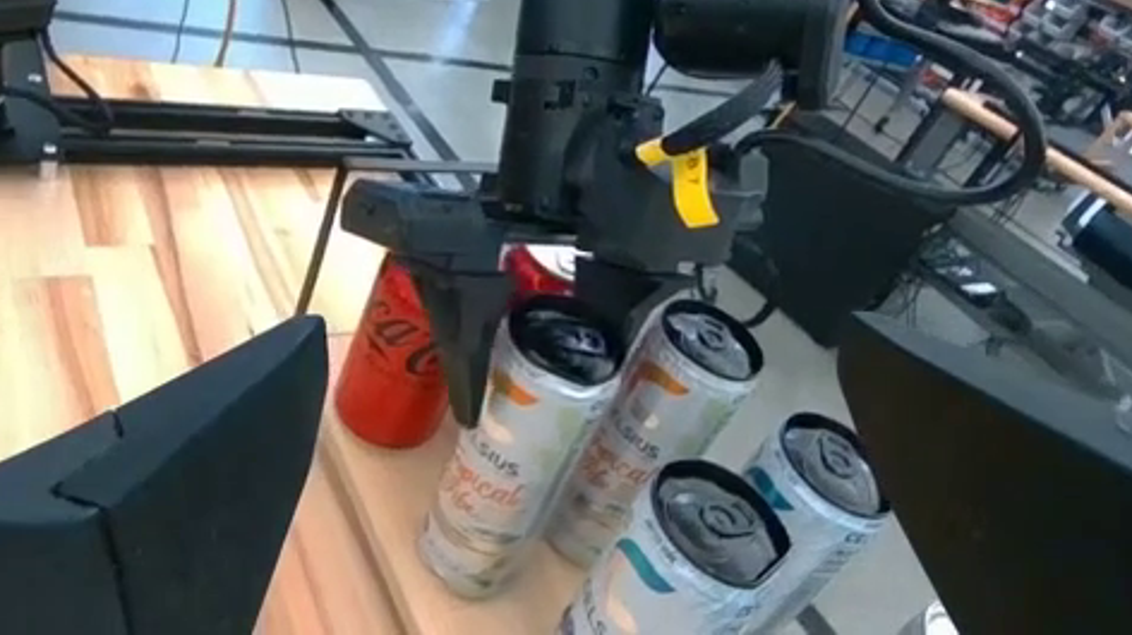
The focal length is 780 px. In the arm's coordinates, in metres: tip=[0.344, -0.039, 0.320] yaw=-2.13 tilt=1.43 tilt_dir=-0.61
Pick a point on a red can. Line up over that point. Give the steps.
Red can: at (389, 394)
Where the gripper would land: below the image
Gap right in the image ~ 0.000 m
Gap up in the image ~ 0.228 m
Image right, in the arm's axes = (cos(yaw), sin(yaw)) = (cos(-2.13), sin(-2.13)) = (-0.531, -0.848)
Image up, in the arm's axes = (-sin(yaw), cos(yaw)) = (0.848, -0.531)
Move = gap right * image right + gap up * image up = 0.000 * (-0.531, -0.848) + 0.228 * (0.848, -0.531) = (0.193, -0.121) m
Target = tip + move = (0.344, -0.039) + (0.193, -0.121) = (0.537, -0.160) m
Length of the move = sqrt(0.193**2 + (-0.121)**2) = 0.228 m
Lined up before moving (within 0.02 m)? 0.228 >= 0.02, so no
